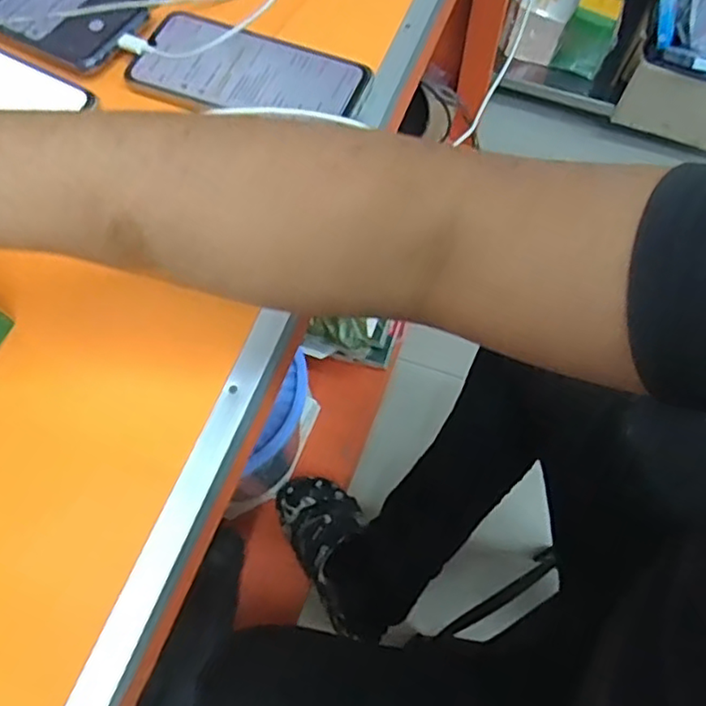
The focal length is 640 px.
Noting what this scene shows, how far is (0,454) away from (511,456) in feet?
1.899

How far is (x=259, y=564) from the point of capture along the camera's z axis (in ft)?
3.207

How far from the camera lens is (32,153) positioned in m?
0.237

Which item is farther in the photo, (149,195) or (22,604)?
(22,604)

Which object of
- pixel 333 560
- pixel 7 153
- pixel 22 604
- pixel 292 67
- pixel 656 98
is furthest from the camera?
pixel 656 98

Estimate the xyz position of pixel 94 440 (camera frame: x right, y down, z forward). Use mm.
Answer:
(-164, 56, 420)

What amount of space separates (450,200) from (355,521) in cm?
74.8

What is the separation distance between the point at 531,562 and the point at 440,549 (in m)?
0.375

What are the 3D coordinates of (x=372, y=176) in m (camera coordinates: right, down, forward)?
(0.009, -0.070, 0.254)

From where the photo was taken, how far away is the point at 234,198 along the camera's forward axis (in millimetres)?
243

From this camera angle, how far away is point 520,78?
149.1cm

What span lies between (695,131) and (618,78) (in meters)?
0.226

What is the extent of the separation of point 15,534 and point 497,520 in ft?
2.858

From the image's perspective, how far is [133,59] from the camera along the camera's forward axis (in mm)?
479

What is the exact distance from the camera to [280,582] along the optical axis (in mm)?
974

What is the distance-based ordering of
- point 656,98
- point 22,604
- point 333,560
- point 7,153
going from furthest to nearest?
point 656,98 > point 333,560 > point 22,604 > point 7,153

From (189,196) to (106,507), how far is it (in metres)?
0.251

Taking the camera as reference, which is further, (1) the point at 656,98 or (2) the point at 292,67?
(1) the point at 656,98

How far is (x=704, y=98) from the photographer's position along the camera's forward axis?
1.368 meters

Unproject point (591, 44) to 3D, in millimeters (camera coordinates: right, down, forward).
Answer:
(553, -710, 1433)

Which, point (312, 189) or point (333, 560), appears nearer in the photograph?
point (312, 189)

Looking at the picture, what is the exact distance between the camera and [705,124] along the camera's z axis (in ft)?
4.618

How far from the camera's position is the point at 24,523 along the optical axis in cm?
40.4
